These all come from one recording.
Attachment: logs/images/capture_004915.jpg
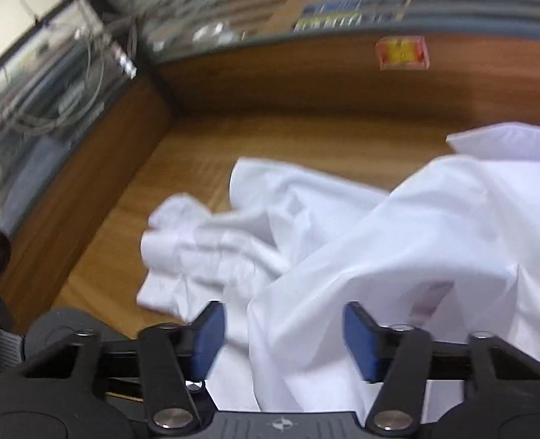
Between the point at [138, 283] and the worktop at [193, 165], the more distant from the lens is the worktop at [193, 165].
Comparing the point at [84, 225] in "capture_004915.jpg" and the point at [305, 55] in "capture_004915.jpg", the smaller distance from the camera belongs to the point at [305, 55] in "capture_004915.jpg".
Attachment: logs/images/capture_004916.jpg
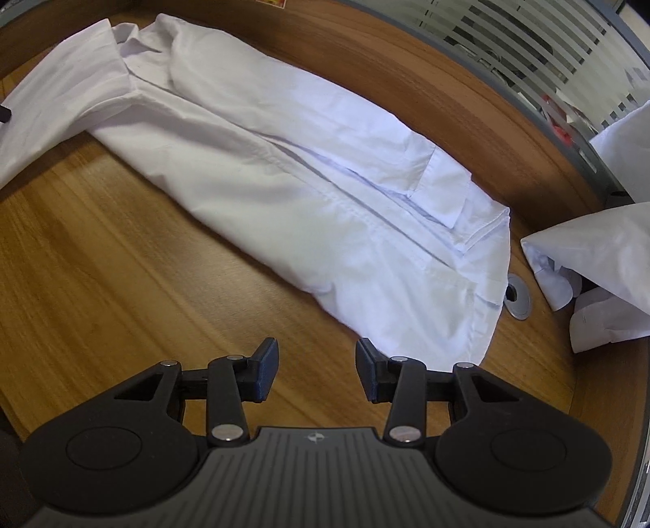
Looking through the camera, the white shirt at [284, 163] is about 11.1 in away.
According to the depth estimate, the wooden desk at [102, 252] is 8.8 in from the camera.
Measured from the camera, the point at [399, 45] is 12.2 in away.
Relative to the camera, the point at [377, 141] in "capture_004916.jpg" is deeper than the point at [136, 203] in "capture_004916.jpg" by 3.1 in.
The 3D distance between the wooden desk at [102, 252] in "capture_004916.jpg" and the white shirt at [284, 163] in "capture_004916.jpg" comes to 7.6 in.
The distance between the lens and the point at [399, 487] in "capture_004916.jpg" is 1.6 in.
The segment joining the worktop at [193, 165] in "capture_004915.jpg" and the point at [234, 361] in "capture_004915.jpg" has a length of 14.6 in.
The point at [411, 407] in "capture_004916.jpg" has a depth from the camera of 2.6 in.
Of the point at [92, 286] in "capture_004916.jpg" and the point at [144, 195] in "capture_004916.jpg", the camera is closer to the point at [92, 286] in "capture_004916.jpg".
